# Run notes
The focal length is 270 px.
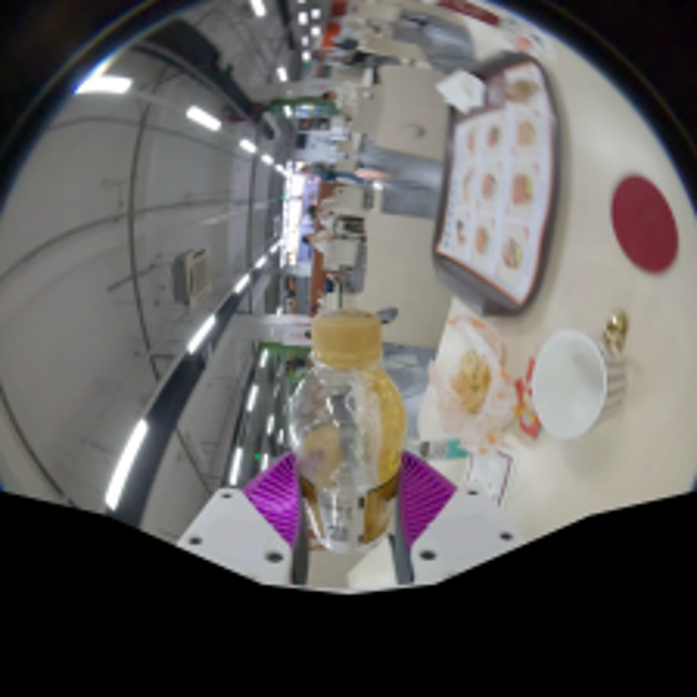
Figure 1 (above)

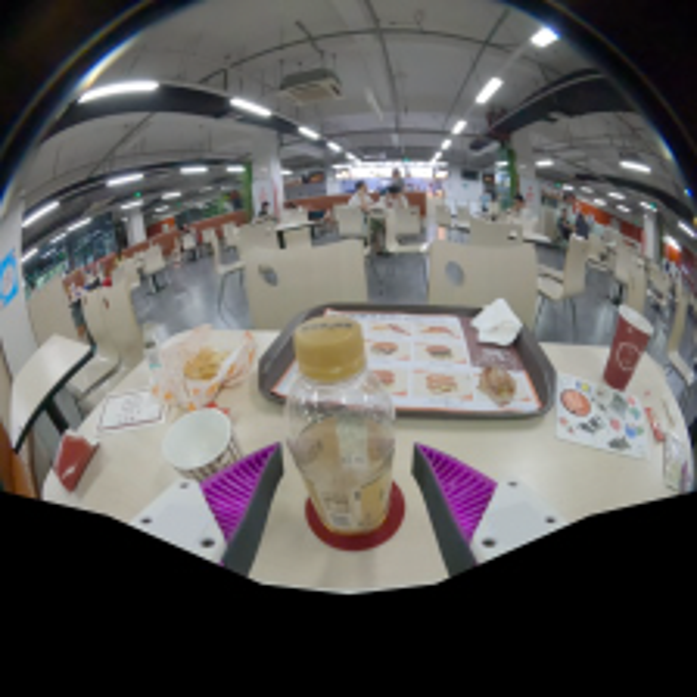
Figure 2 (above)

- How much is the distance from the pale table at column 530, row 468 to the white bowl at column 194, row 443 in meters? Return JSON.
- {"estimate_m": 0.35}
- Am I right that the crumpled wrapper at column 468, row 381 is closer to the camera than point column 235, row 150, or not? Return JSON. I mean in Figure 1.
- {"estimate": true}
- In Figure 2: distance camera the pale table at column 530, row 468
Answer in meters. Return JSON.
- {"estimate_m": 0.22}
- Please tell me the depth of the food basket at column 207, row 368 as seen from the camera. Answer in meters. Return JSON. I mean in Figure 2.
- {"estimate_m": 0.36}
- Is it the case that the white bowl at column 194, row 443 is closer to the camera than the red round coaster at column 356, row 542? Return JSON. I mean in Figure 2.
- {"estimate": false}
